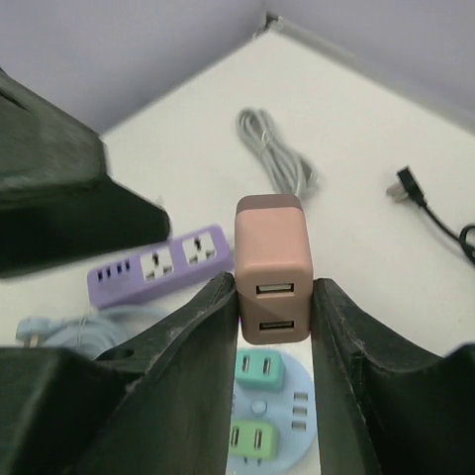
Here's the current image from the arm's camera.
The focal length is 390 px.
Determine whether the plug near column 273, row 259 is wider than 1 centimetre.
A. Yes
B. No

A

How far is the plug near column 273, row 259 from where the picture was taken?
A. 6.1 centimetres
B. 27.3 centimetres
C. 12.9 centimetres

C

